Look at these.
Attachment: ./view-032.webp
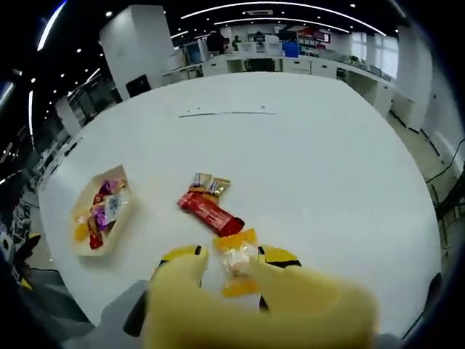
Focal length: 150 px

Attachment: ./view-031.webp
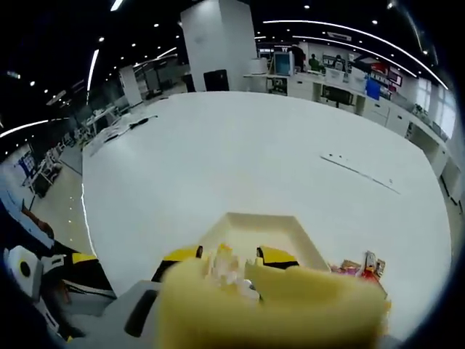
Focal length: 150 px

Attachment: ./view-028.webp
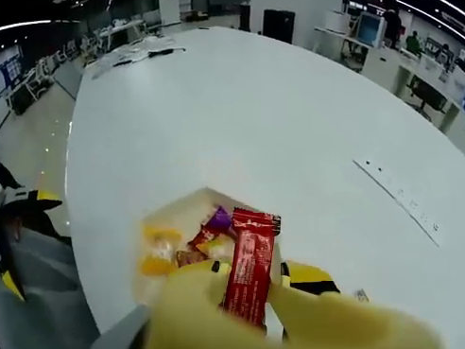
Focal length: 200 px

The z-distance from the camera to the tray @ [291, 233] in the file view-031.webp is 229mm.
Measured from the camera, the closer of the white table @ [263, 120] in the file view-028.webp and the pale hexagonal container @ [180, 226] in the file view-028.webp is the pale hexagonal container.
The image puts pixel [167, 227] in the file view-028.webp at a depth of 277mm.
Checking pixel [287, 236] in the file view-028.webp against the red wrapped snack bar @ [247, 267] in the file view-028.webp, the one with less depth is the red wrapped snack bar @ [247, 267] in the file view-028.webp.
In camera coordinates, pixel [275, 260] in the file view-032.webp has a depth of 86mm.
